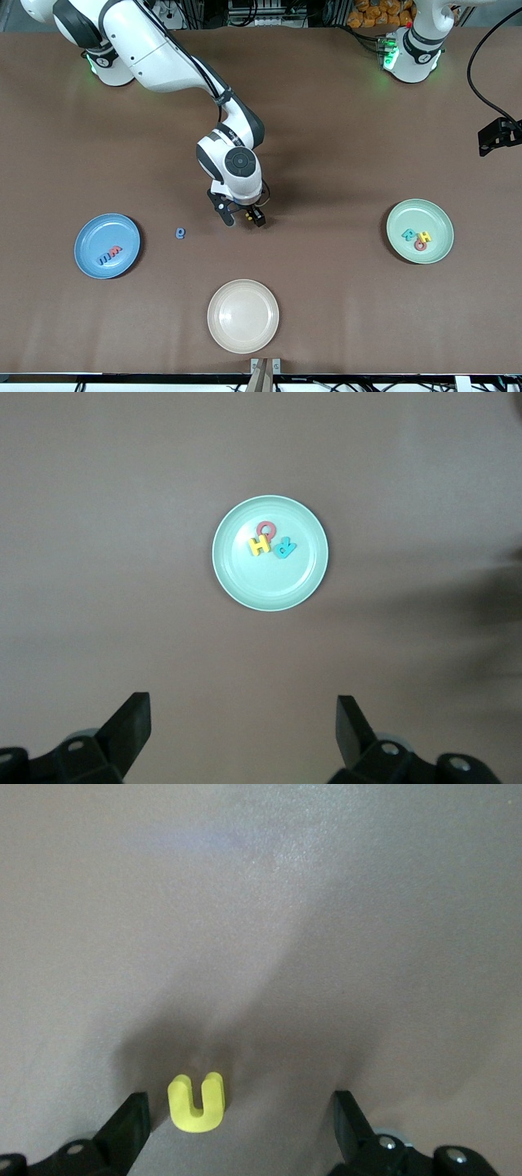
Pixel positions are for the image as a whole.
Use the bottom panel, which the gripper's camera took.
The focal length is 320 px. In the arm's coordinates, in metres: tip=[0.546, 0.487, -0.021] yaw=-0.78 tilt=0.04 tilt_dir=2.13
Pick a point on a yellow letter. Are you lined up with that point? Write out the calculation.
Yellow letter: at (195, 1120)
Spot straight below the gripper: (242, 1096)
Error right in the picture ≈ -0.018 m
Error up in the picture ≈ 0.002 m
Picture right, in the arm's axes = (cos(yaw), sin(yaw)) = (cos(-0.78), sin(-0.78)) = (0.711, -0.703)
Picture up, in the arm's axes = (-sin(yaw), cos(yaw)) = (0.703, 0.711)
Move = error right · picture right + error up · picture up = -0.018 · (0.711, -0.703) + 0.002 · (0.703, 0.711) = (-0.011, 0.014) m
Goal = tip + move = (0.546, 0.487) + (-0.011, 0.014) = (0.535, 0.501) m
Length of the move = √((-0.011)² + 0.014²) = 0.018 m
Lined up (within 0.02 m)? 0.018 < 0.02, so yes
